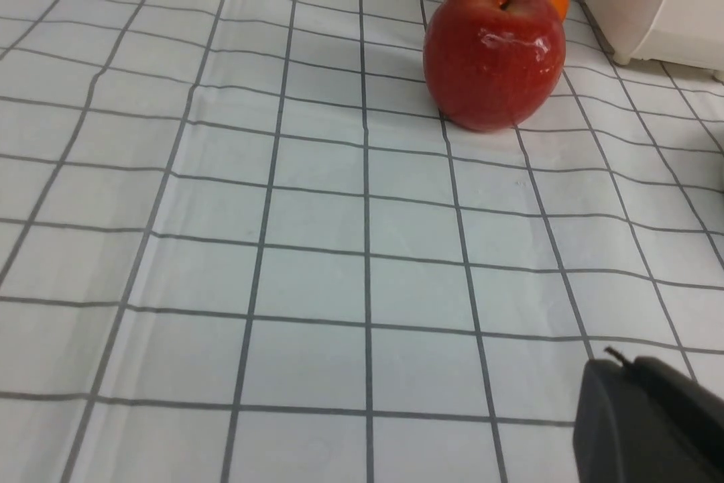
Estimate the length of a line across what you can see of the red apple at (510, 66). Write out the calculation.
Physical size ~ 7.6 cm
Opposite edges: (424, 66), (563, 66)
Apparent size = 563 - 424 = 139 px
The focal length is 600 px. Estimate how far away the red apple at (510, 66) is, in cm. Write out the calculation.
Depth = focal length * physical size / apparent size = 600 * 7.6 / 139 = 32.8 cm
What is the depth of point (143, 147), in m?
0.29
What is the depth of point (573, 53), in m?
0.44
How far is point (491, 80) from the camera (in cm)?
31.8
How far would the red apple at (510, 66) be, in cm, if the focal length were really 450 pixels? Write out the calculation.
Depth = focal length * physical size / apparent size = 450 * 7.6 / 139 = 24.6 cm
